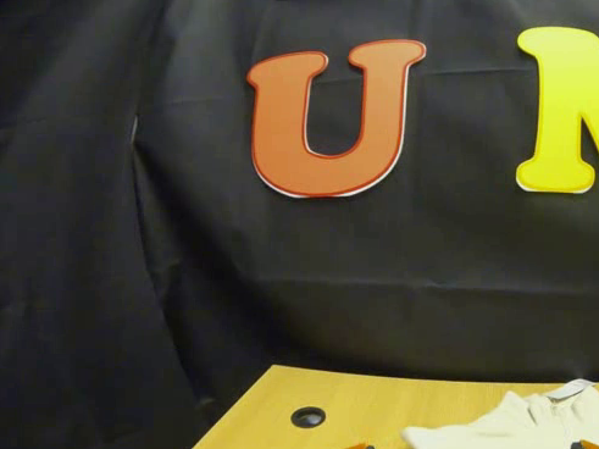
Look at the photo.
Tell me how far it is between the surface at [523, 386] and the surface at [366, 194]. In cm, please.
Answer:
They're about 44.0 cm apart.
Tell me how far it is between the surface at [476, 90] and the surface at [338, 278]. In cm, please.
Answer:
They're about 40.7 cm apart.
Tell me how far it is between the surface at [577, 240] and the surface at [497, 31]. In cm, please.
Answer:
They're about 40.5 cm apart.
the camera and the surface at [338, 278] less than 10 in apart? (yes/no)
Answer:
No
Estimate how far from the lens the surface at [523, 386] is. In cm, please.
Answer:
It's 49.5 cm away.
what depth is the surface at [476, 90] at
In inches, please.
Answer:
Somewhere near 20.5 in.
